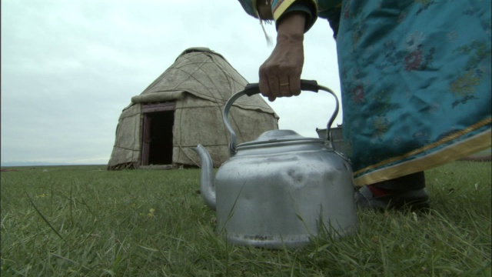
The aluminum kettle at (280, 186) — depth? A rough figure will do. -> Approx. 71 cm
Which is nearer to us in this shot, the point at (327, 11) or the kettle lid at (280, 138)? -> The kettle lid at (280, 138)
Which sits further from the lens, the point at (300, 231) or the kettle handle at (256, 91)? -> The kettle handle at (256, 91)
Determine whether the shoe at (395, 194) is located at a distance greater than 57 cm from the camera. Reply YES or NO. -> YES
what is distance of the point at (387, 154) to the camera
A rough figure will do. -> Approx. 85 cm
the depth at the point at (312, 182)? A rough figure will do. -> Approx. 72 cm
